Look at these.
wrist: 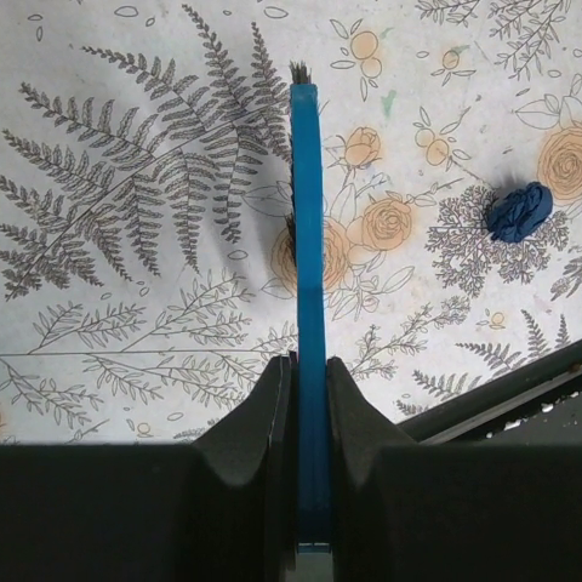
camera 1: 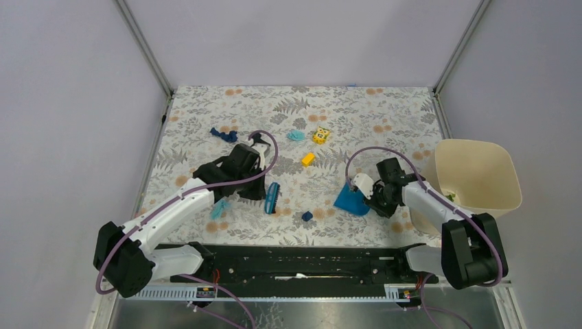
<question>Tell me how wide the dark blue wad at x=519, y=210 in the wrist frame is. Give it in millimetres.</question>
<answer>34</answer>
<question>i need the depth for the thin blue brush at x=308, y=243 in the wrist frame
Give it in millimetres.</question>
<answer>149</answer>
